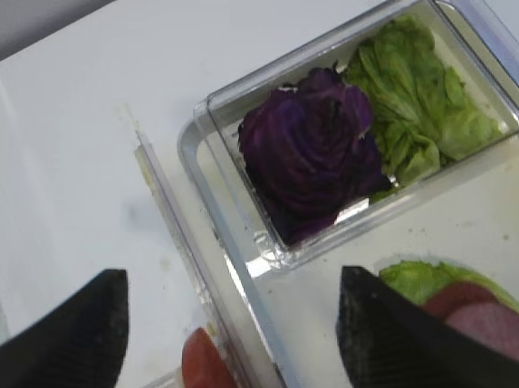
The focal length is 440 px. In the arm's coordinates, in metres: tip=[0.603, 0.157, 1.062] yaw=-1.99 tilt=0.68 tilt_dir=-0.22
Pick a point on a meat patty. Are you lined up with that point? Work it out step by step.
Meat patty: pixel (489, 323)
Going straight down, the gripper lands at: (275, 317)
Offset right in the picture ≈ 0.135 m
Offset up in the picture ≈ -0.006 m
Picture right, in the arm's axes = (cos(yaw), sin(yaw)) = (cos(-1.99), sin(-1.99)) = (-0.407, -0.913)
Picture up, in the arm's axes = (-sin(yaw), cos(yaw)) = (0.913, -0.407)
Move = offset right × picture right + offset up × picture up = 0.135 × (-0.407, -0.913) + (-0.006) × (0.913, -0.407) = (-0.060, -0.121) m
Goal = tip + move = (0.603, 0.157) + (-0.060, -0.121) = (0.543, 0.036) m
Length of the move = √((-0.060)² + (-0.121)²) = 0.135 m
Lined up (within 0.02 m)? 0.135 ≥ 0.02, so no
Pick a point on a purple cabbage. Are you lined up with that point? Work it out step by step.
Purple cabbage: pixel (308, 148)
Going straight down, the gripper lands at: (275, 317)
Offset right in the picture ≈ 0.030 m
Offset up in the picture ≈ 0.119 m
Picture right, in the arm's axes = (cos(yaw), sin(yaw)) = (cos(-1.99), sin(-1.99)) = (-0.407, -0.913)
Picture up, in the arm's axes = (-sin(yaw), cos(yaw)) = (0.913, -0.407)
Move = offset right × picture right + offset up × picture up = 0.030 × (-0.407, -0.913) + 0.119 × (0.913, -0.407) = (0.096, -0.076) m
Goal = tip + move = (0.603, 0.157) + (0.096, -0.076) = (0.699, 0.081) m
Length of the move = √(0.096² + (-0.076)²) = 0.122 m
Lined up (within 0.02 m)? 0.122 ≥ 0.02, so no
